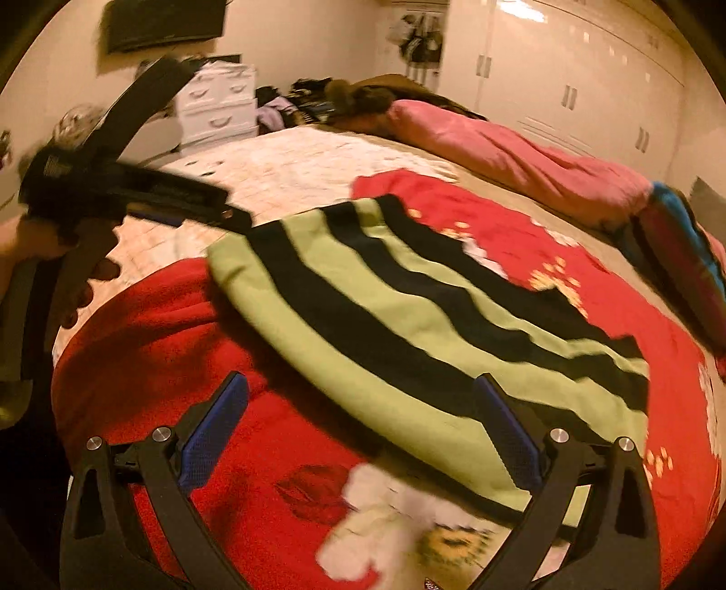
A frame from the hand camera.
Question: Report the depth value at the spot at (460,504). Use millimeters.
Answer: 130 mm

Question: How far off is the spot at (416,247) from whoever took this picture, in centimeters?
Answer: 29.0 cm

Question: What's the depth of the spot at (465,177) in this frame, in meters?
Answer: 0.668 m

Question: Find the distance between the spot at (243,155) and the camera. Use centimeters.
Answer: 60.2 cm

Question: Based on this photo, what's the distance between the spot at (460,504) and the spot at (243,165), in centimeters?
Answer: 67.2 cm

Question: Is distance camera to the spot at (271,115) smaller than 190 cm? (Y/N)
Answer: Y

